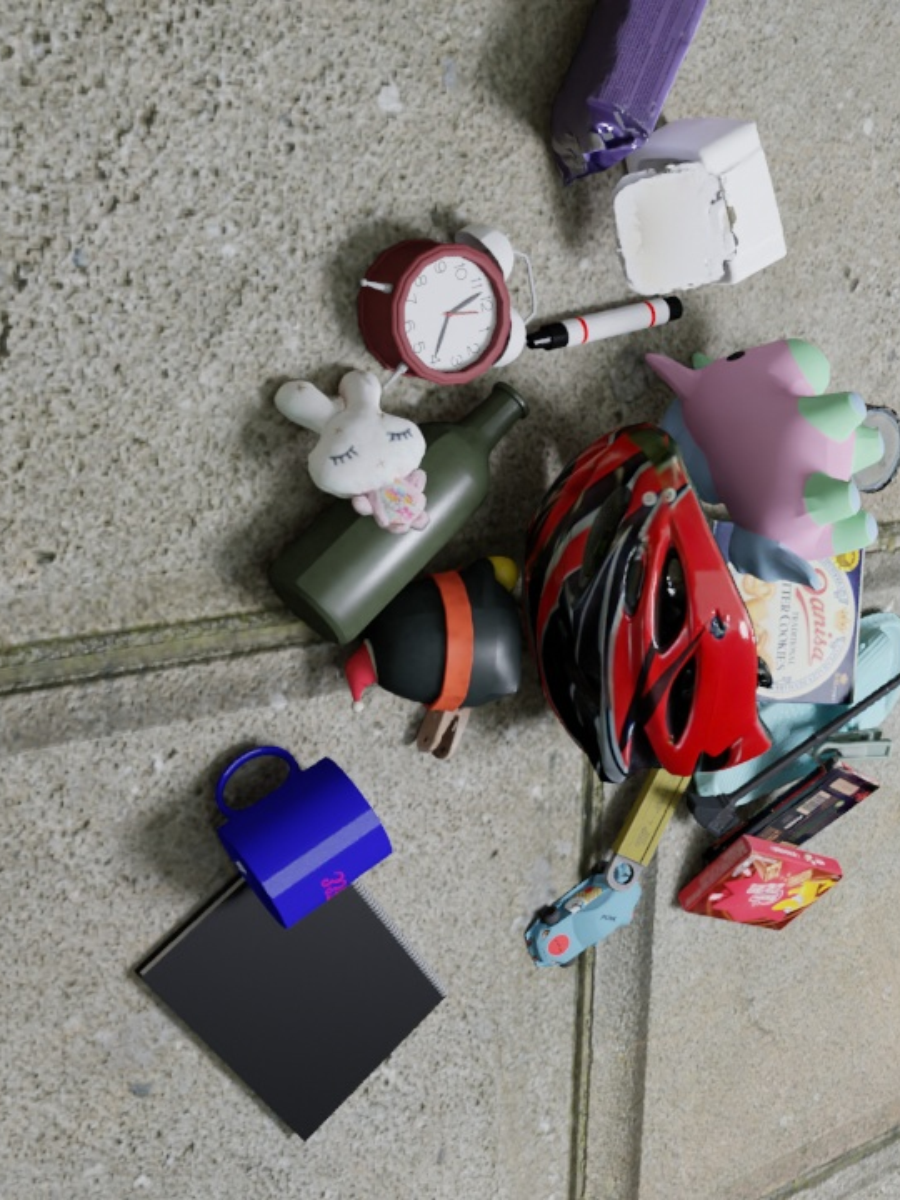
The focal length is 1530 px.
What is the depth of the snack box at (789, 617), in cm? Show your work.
Endpoints: (817, 560), (817, 703)
Physical size ≈ 11.7 cm
Size in the image = 703 - 560 = 143 px
Distance from the camera = focal length × physical size / size in the image = 1530 × 11.7 / 143 = 125.2 cm
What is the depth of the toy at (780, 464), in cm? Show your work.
Endpoints: (645, 357), (873, 541)
Physical size ≈ 21.3 cm
Size in the image = √((873 - 645)² + (541 - 357)²) = 293 px
Distance from the camera = focal length × physical size / size in the image = 1530 × 21.3 / 293 = 111.2 cm
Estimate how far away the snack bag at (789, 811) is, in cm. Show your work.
Endpoints: (705, 864), (844, 762)
Physical size ≈ 14.9 cm
Size in the image = √((844 - 705)² + (864 - 762)²) = 172 px
Distance from the camera = focal length × physical size / size in the image = 1530 × 14.9 / 172 = 132.5 cm
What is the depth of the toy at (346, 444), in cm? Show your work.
Endpoints: (342, 376), (419, 531)
Physical size ≈ 11.0 cm
Size in the image = √((419 - 342)² + (531 - 376)²) = 173 px
Distance from the camera = focal length × physical size / size in the image = 1530 × 11.0 / 173 = 97.3 cm
